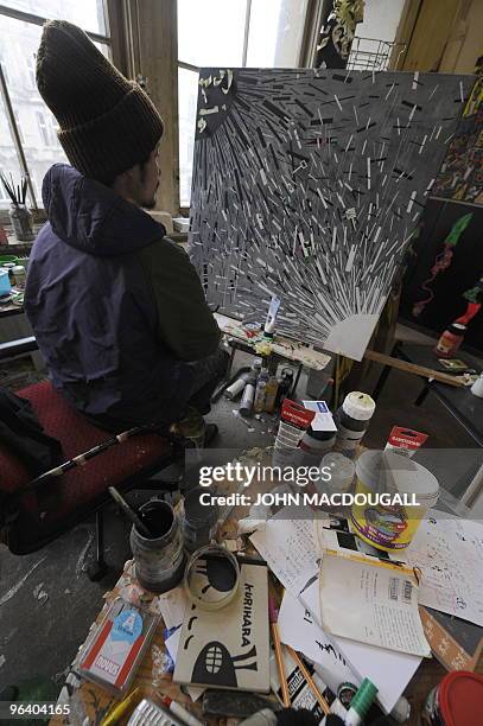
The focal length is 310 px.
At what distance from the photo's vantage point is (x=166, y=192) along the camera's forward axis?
2207 mm

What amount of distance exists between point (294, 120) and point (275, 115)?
0.30 ft

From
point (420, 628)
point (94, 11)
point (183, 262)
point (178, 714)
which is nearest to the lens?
point (178, 714)

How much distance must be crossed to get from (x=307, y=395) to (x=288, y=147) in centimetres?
120

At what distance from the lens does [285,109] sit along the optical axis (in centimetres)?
115

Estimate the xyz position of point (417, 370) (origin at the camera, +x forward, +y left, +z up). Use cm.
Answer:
(156, -90, -4)

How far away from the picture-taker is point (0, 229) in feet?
5.17

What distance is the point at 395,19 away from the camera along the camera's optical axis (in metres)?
2.11

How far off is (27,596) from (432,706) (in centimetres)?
119

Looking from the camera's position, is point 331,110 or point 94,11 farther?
point 94,11

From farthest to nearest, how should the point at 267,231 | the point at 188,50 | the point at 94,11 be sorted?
the point at 188,50 → the point at 94,11 → the point at 267,231

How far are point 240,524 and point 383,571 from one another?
0.29 m

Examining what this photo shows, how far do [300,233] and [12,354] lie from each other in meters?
1.19

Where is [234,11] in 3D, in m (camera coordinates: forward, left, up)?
(2.14, 0.05, 2.46)

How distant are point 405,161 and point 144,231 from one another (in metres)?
0.84

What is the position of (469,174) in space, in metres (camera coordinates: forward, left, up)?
(1.86, -1.38, 1.14)

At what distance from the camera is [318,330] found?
56.3 inches

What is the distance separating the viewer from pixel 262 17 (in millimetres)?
2299

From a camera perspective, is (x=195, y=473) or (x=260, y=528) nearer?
(x=260, y=528)

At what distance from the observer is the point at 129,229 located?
762 millimetres

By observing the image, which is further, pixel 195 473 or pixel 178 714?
pixel 195 473

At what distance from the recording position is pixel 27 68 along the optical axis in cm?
155

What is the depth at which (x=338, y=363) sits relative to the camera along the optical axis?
5.26 ft
